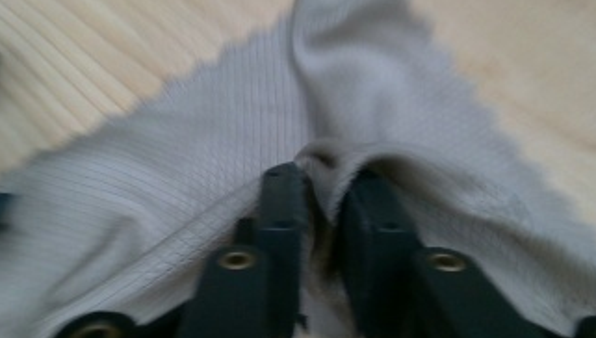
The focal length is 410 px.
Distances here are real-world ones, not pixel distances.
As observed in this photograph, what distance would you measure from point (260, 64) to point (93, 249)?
0.316ft

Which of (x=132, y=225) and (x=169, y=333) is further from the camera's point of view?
(x=132, y=225)

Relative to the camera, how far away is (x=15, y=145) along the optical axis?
149 millimetres

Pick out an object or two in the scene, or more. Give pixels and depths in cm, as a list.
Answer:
- cloth [199,149]: 15.3 cm

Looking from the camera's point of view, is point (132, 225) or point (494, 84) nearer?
point (132, 225)

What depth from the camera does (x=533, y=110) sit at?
0.167 meters

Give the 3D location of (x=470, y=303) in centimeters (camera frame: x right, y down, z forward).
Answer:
(2.6, 2.0, 6.0)

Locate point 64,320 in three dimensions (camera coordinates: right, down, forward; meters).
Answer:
(-0.066, 0.043, 0.109)

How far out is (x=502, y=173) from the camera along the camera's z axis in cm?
15.1

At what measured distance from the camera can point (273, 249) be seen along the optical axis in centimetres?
7.8

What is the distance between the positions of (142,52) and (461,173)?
0.133m

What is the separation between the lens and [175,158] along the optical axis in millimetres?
151

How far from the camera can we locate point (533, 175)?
0.155 meters

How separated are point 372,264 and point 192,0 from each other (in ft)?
0.501

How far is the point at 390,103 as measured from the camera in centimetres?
16.2

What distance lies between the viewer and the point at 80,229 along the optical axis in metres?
0.138

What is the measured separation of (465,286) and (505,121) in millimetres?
121

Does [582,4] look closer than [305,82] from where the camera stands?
No
